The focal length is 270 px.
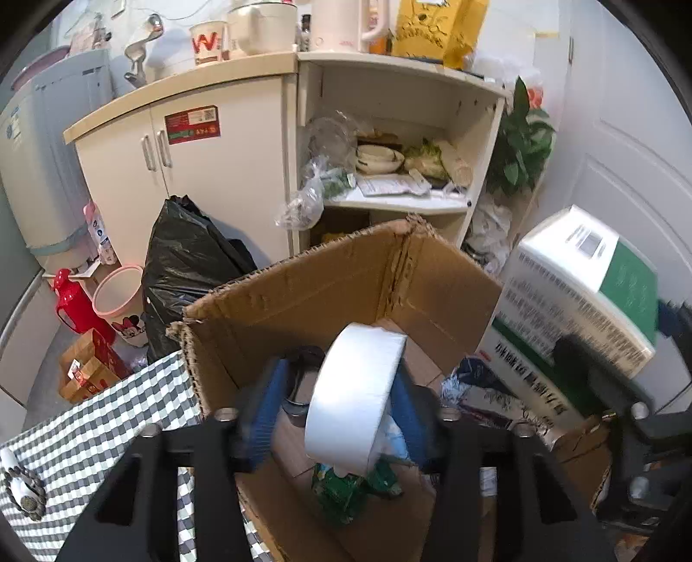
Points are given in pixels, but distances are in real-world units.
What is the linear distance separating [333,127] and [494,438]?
712 mm

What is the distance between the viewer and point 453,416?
0.07 m

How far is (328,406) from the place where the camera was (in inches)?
4.00

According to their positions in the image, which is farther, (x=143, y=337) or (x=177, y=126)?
(x=143, y=337)

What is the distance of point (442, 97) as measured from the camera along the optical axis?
2.206ft

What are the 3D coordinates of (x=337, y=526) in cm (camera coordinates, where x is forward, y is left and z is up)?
(16.4, -0.2, -19.4)

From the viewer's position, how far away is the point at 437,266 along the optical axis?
24.0 cm

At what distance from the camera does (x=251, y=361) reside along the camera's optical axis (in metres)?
0.23

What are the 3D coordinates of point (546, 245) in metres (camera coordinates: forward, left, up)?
(0.081, -0.084, 0.020)

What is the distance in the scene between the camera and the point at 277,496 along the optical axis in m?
0.13

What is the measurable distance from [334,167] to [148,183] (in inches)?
19.74

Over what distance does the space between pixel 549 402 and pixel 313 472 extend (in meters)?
0.21

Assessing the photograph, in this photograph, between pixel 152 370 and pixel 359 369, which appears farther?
pixel 152 370

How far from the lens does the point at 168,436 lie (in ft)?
0.22

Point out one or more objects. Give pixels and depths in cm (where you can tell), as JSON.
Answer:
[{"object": "black rubbish bag", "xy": [190, 255], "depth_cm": 56.2}, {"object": "checkered tablecloth", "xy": [87, 437]}, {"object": "plant", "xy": [523, 143], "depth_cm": 52.0}, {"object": "cream cabinet", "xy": [216, 172], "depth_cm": 53.8}, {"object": "open cardboard box", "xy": [302, 294], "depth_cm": 21.7}, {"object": "pink bin", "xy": [118, 298], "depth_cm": 72.0}]

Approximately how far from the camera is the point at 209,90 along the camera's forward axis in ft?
1.27

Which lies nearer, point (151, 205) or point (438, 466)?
point (438, 466)

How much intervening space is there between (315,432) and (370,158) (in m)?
0.75
